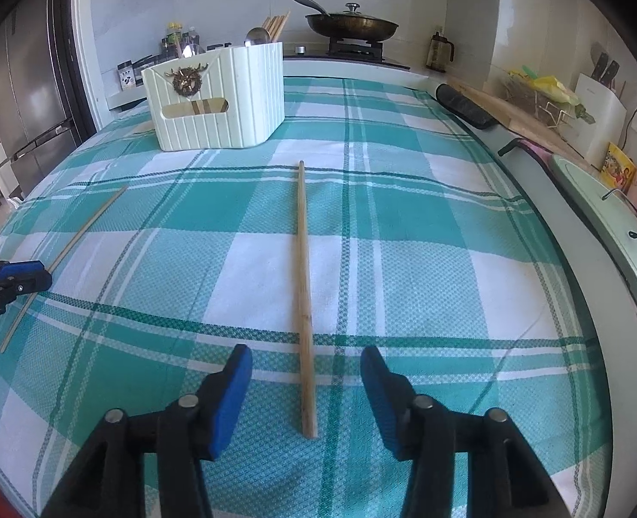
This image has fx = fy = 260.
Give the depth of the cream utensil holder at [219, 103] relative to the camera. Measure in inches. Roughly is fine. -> 9 inches
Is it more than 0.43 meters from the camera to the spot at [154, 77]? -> nope
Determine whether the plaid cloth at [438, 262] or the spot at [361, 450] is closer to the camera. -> the spot at [361, 450]
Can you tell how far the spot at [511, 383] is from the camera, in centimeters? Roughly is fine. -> 11 centimeters
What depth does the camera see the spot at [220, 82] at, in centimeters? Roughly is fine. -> 22 centimeters
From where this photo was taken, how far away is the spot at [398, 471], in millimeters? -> 88 millimeters
